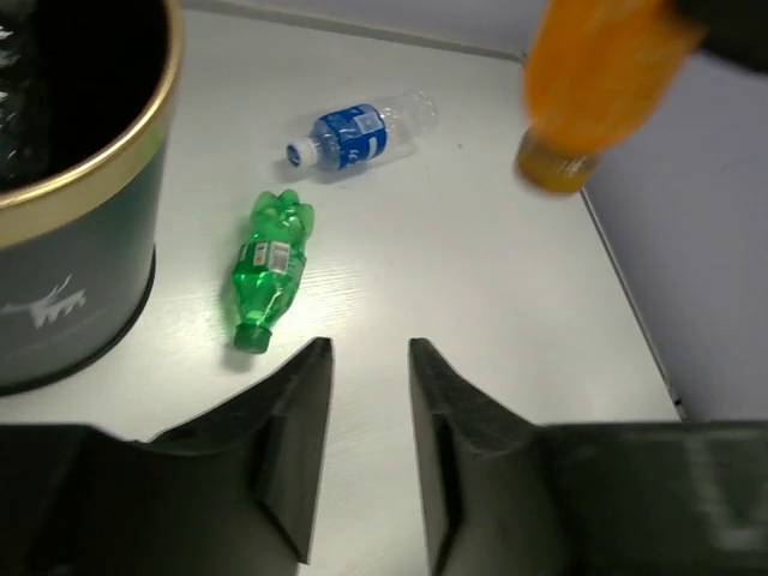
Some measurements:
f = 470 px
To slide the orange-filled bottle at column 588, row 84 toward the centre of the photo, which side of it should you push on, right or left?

right

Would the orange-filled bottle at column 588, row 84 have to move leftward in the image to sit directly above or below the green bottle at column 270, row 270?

yes

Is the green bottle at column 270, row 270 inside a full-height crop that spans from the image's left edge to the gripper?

yes

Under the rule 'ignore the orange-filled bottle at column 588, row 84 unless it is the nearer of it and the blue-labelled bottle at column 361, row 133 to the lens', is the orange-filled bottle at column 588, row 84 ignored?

no

